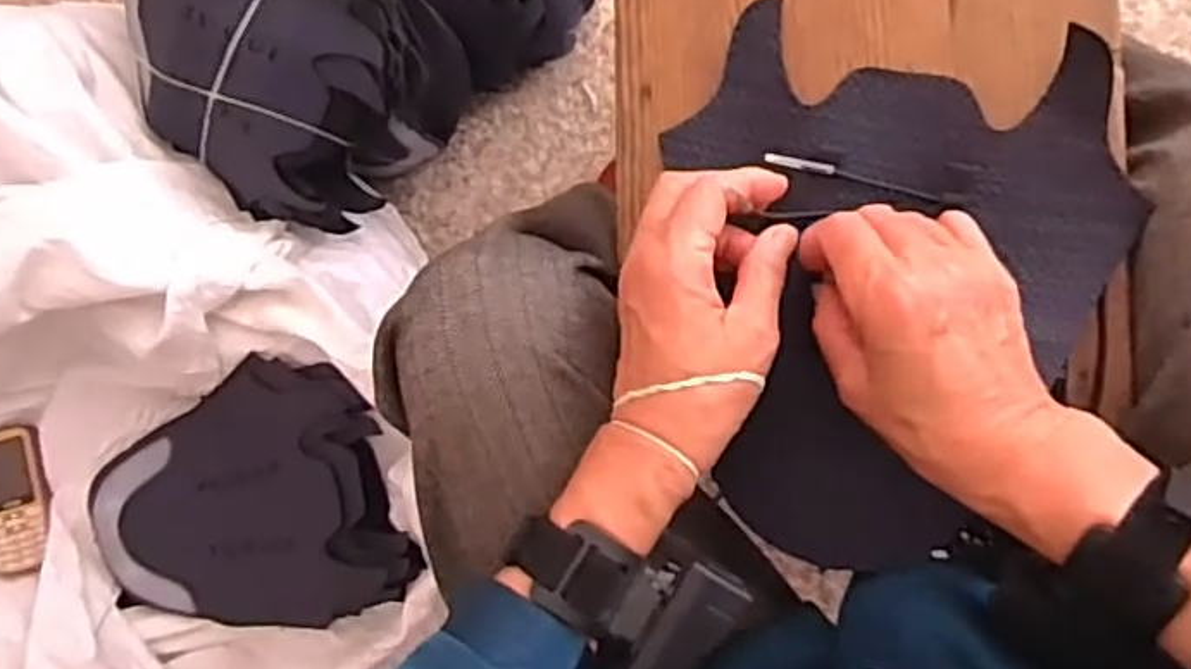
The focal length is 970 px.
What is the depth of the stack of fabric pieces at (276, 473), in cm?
81.5
